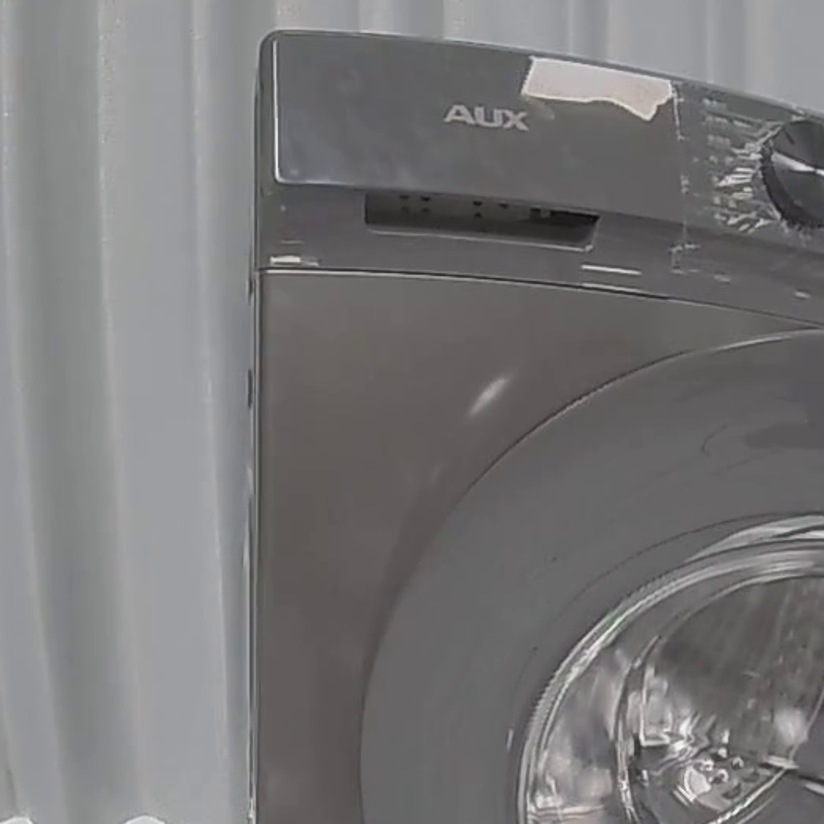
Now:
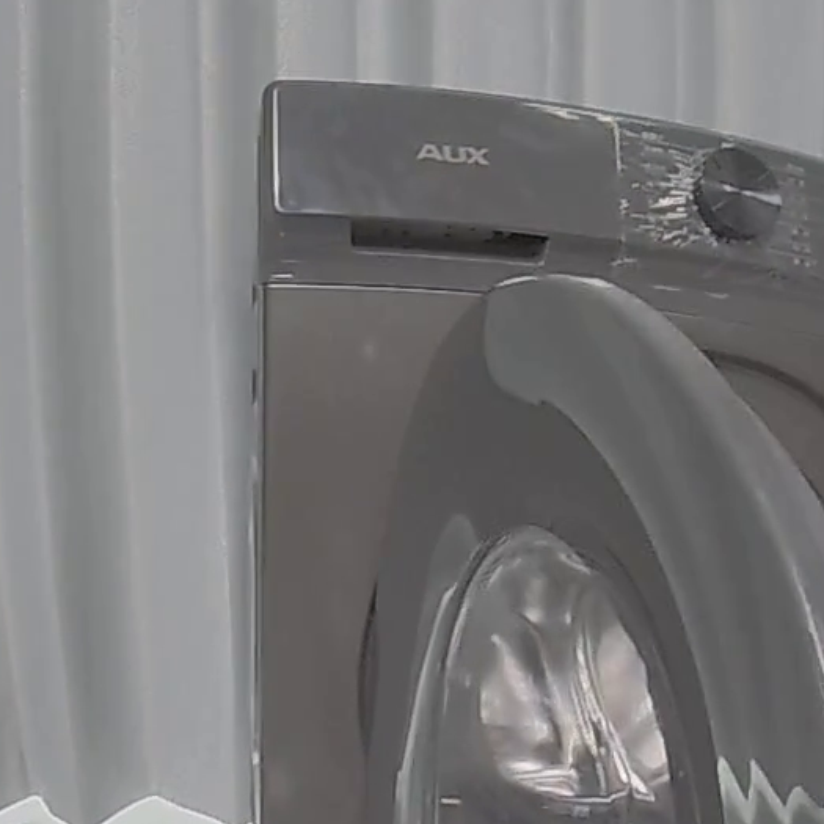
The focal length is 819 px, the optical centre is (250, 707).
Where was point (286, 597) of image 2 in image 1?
[287, 637]
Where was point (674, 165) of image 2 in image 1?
[739, 138]
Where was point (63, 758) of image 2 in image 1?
[51, 777]
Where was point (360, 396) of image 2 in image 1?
[374, 403]
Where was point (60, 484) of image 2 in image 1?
[43, 495]
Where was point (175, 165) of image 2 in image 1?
[167, 150]
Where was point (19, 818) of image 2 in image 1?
out of view
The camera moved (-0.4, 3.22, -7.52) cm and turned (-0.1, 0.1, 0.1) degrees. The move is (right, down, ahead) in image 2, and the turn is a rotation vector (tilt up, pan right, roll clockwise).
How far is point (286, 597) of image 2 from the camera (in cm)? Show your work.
Same point in image 1: (287, 637)
Lens distortion: small
Without the rotation = (287, 637) rotated by (0.1, -0.1, -0.1) degrees = (285, 636)
Parallax in y = 636 - 597 = 39 px
Pixels from centre = 636 - 707 = -71 px
Depth = (focal length · move down - pixels from centre · move ahead) / parallax = (819 · 3.22 - (-71) · (-7.52)) / 39 = (2637.18 - 533.92) / 39 = 2103.26 / 39 = 53.9 cm
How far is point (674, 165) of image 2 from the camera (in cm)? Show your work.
Same point in image 1: (739, 138)
Lens distortion: too large to triangulate
Depth by eye ≈ 41.5 cm
